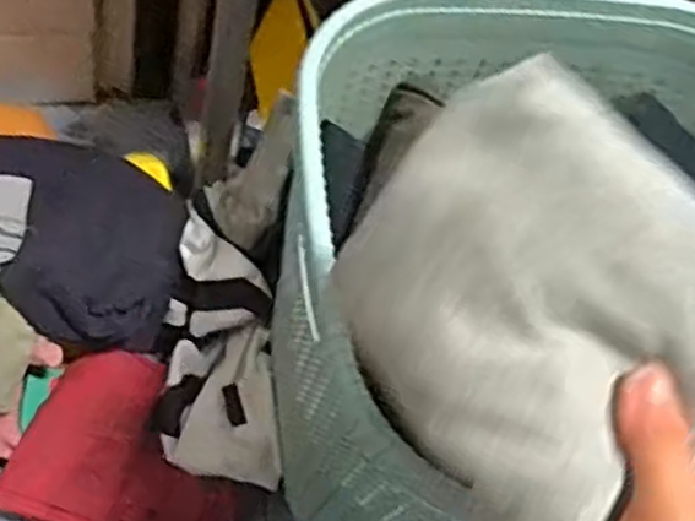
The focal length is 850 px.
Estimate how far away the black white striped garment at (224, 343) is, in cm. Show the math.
Opposite edges: (201, 193), (217, 479)
True size ≈ 25.9 cm
Size in the image = √((217 − 201)² + (479 − 193)²) = 286 px
Depth = focal length × true size / size in the image = 850 × 25.9 / 286 = 77.0 cm
